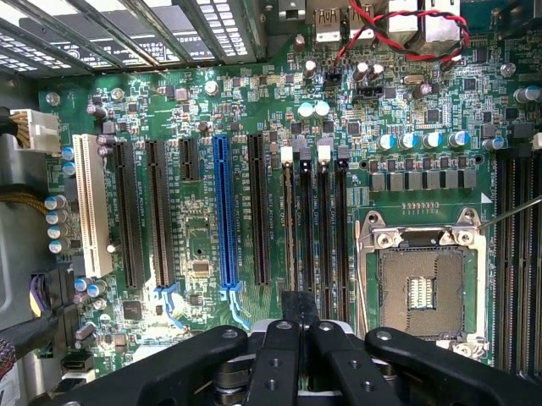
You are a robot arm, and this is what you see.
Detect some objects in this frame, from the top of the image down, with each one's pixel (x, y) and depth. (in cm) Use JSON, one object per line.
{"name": "metal USB port", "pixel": [327, 22], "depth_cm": 17.4}
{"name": "silver cylindrical capacitor", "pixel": [310, 68], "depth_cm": 18.3}
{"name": "silver cylindrical capacitor", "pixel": [362, 70], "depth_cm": 18.1}
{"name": "silver cylindrical capacitor", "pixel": [99, 112], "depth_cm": 19.7}
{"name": "silver cylindrical capacitor", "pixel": [460, 139], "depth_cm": 18.5}
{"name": "silver cylindrical capacitor", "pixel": [490, 145], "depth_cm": 18.7}
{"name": "blue PCIe slot", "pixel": [222, 154], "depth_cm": 19.6}
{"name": "black PCIe slot", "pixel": [257, 168], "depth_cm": 19.6}
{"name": "black PCIe slot", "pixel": [287, 173], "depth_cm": 19.4}
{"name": "white PCI slot", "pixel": [90, 175], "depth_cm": 19.2}
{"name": "black PCIe slot", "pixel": [323, 179], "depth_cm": 19.5}
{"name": "black PCIe slot", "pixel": [306, 190], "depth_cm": 19.6}
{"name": "silver cylindrical capacitor", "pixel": [53, 202], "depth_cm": 20.1}
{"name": "black PCIe slot", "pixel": [129, 214], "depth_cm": 19.9}
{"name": "silver cylindrical capacitor", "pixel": [58, 216], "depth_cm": 20.2}
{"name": "black PCIe slot", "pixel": [161, 225], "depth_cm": 20.0}
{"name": "silver cylindrical capacitor", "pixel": [58, 231], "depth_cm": 20.3}
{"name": "silver cylindrical capacitor", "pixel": [59, 245], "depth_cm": 20.3}
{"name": "silver cylindrical capacitor", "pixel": [97, 288], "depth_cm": 20.6}
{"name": "silver cylindrical capacitor", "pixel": [88, 328], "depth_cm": 21.2}

